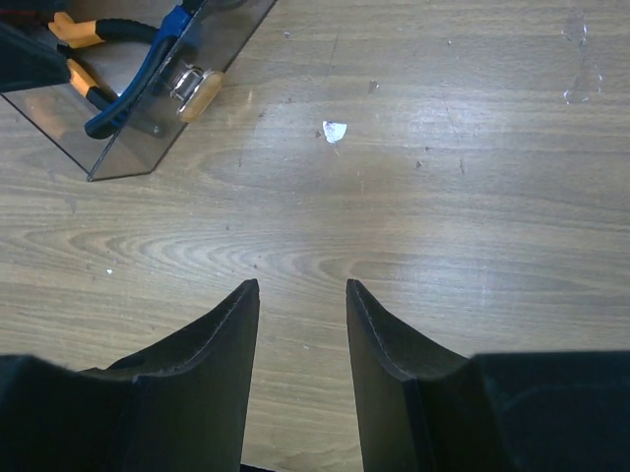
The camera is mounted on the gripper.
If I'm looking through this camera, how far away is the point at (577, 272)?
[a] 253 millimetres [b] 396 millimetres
[a]

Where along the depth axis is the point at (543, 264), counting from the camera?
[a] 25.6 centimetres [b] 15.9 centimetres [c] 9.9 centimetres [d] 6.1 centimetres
[a]

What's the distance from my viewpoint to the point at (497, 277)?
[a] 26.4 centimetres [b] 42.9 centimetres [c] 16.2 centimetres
[a]

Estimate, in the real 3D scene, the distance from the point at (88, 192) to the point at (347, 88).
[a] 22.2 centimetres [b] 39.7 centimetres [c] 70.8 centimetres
[a]

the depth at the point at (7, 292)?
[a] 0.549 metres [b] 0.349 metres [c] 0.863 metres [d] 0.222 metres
[b]

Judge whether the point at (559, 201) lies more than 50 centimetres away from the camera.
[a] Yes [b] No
[b]

